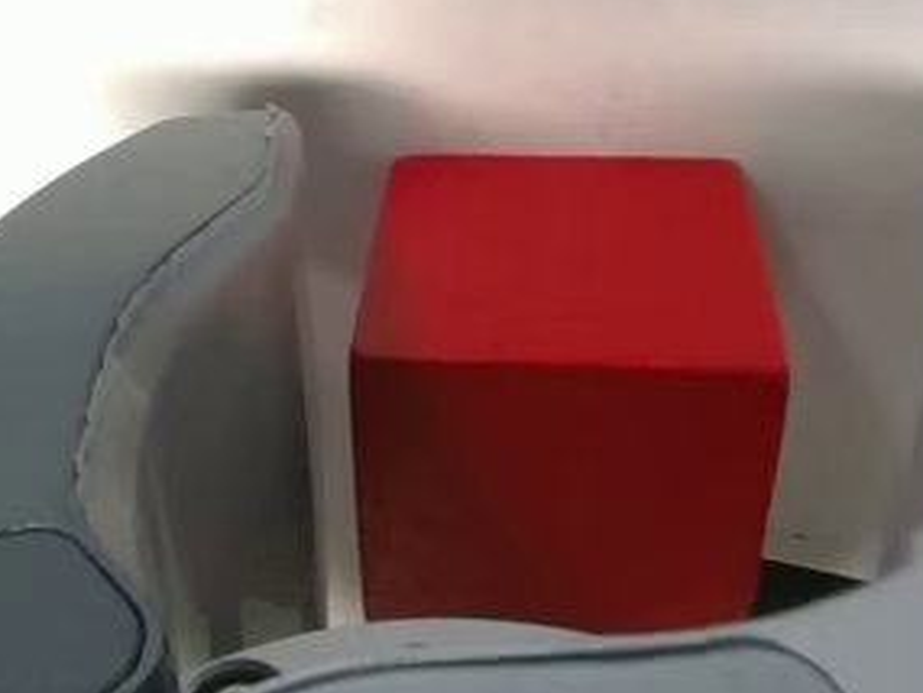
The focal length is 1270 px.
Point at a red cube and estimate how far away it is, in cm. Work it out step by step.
Position in the image: (568, 361)
Edge pixels: (354, 393), (785, 393)
Apparent span = 785 − 354 = 431 px
Physical span ≈ 3.9 cm
Distance from the camera = focal length × physical span / apparent span = 1270 × 3.9 / 431 = 11.5 cm
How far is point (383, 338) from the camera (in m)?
0.119
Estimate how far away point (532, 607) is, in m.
0.128
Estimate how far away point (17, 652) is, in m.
0.069
